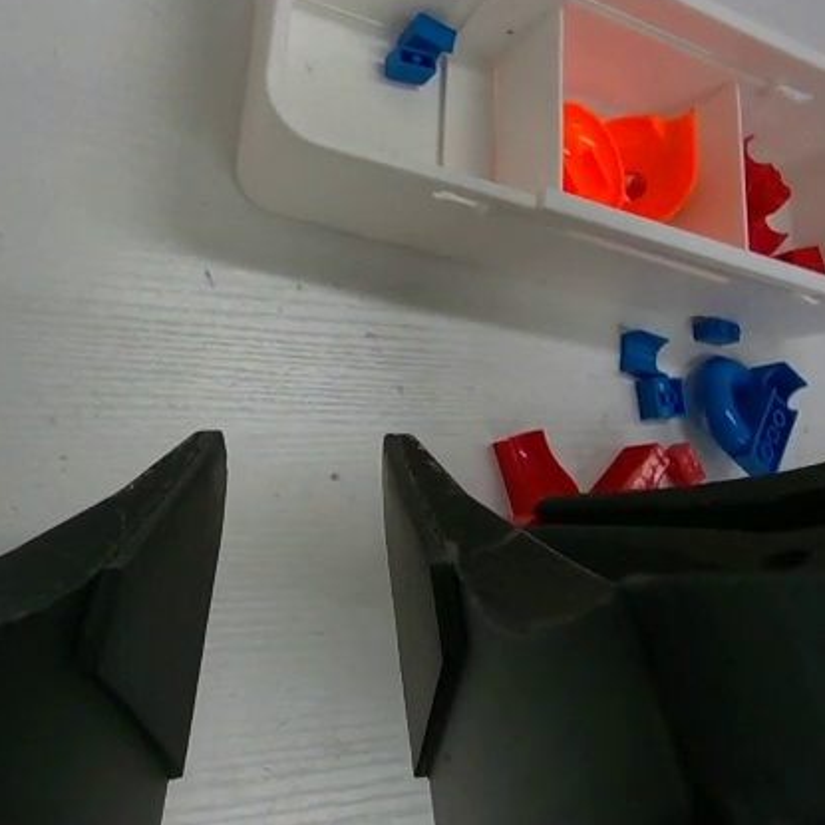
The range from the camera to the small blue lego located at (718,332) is twelve inches.
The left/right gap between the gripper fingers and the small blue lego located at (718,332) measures six inches to the right.
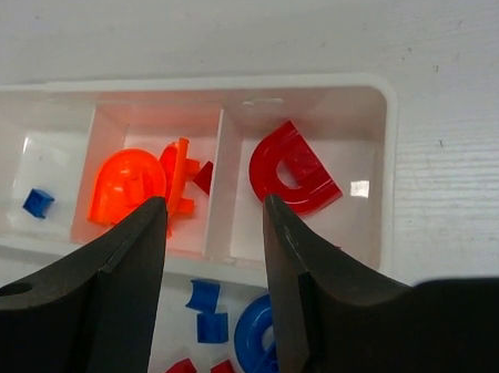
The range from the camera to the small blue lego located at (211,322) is ten inches.
